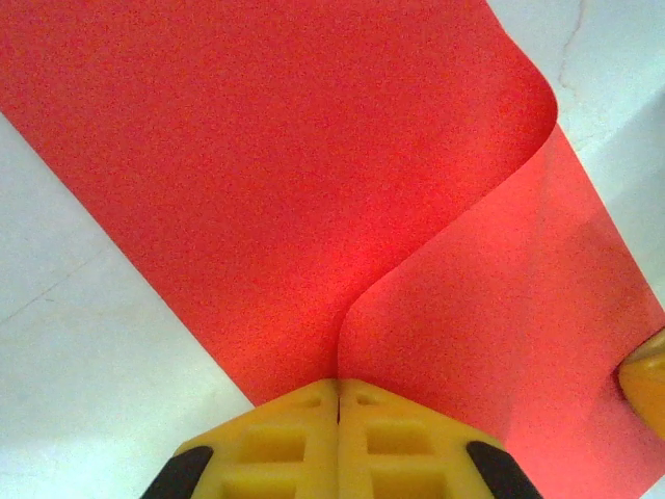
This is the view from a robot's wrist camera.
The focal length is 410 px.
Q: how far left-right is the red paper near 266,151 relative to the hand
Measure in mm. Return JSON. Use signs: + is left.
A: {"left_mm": 16}
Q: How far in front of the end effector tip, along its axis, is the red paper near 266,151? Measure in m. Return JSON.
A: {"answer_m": 0.021}
